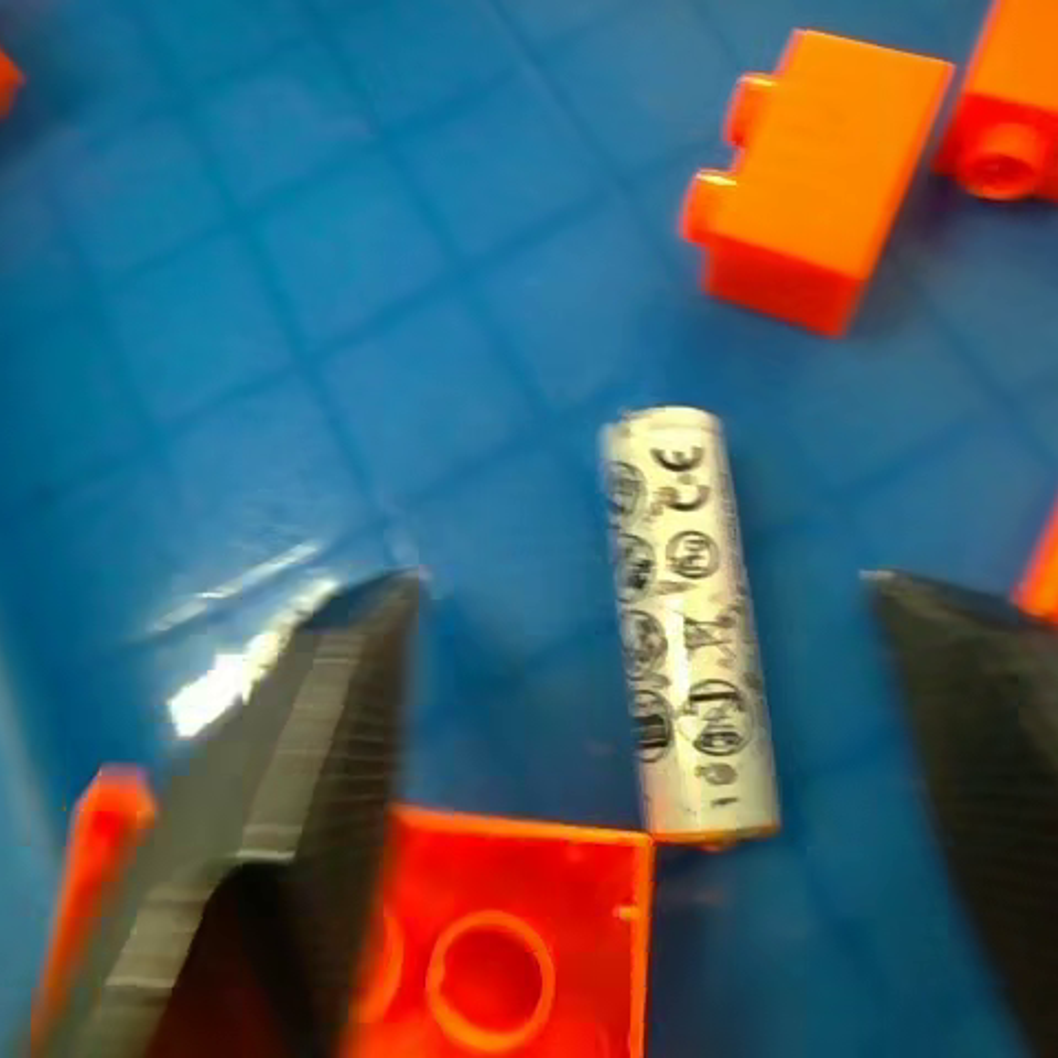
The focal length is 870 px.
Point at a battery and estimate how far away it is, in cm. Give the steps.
Position in the image: (679, 560)
Edges: (660, 408), (715, 843)
Span in pixels = √((715 - 660)² + (843 - 408)²) = 438 px
Real span ≈ 5.3 cm
Distance from the camera = focal length × real span / span in pixels = 870 × 5.3 / 438 = 10.5 cm
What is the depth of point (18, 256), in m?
0.141
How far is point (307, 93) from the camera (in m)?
0.147
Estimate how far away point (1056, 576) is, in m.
0.103
